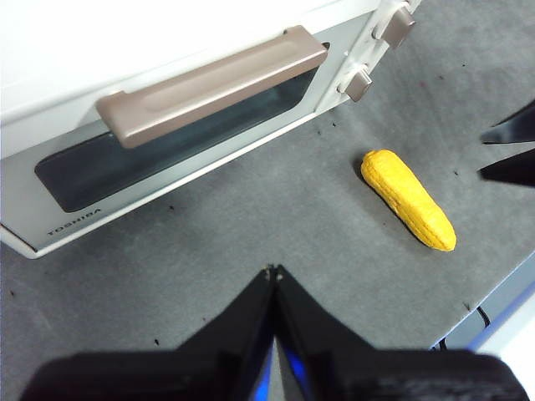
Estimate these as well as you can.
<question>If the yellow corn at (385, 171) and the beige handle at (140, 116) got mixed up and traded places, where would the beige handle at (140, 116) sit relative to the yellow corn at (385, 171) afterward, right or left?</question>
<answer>right</answer>
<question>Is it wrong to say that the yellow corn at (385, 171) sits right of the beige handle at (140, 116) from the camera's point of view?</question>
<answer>no</answer>
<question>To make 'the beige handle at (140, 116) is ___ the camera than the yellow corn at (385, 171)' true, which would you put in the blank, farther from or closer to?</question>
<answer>closer to</answer>
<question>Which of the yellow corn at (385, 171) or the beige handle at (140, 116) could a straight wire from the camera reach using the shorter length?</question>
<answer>the beige handle</answer>
